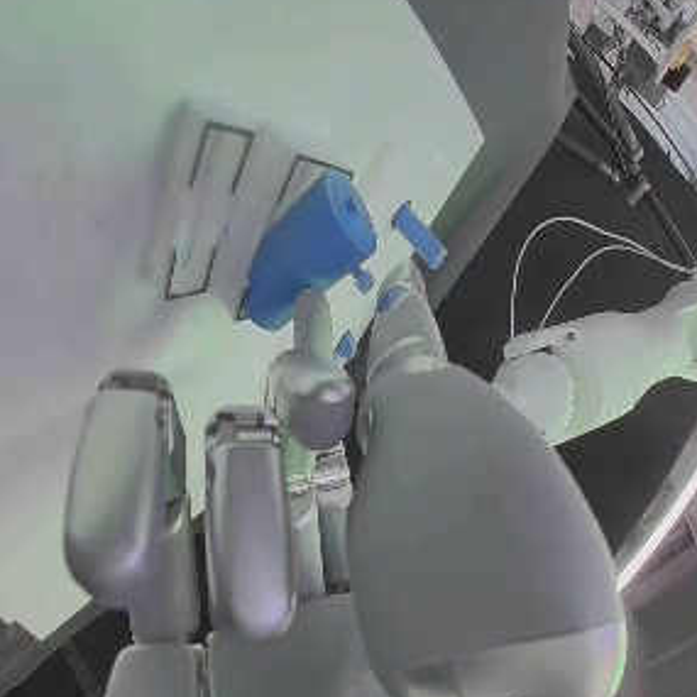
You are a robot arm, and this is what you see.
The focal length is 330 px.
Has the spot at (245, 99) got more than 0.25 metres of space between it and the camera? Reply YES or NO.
NO
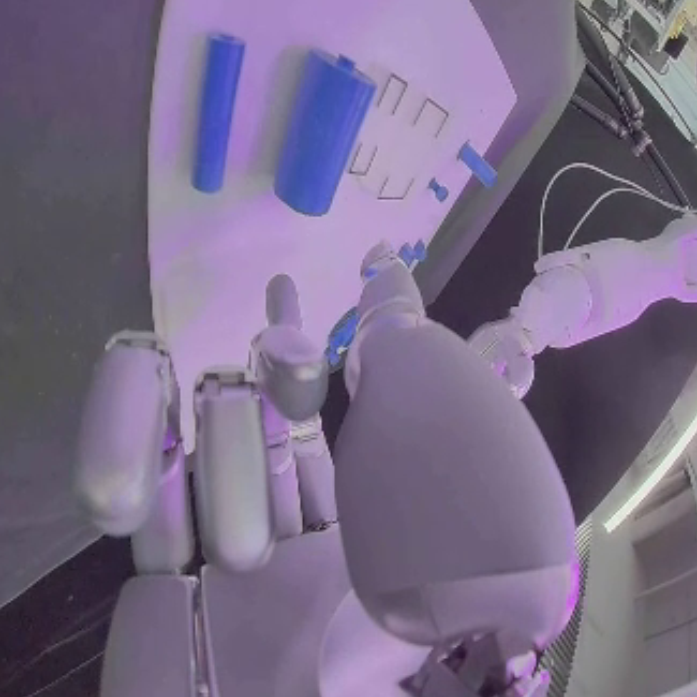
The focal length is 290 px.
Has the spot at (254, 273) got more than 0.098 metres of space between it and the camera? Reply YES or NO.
YES
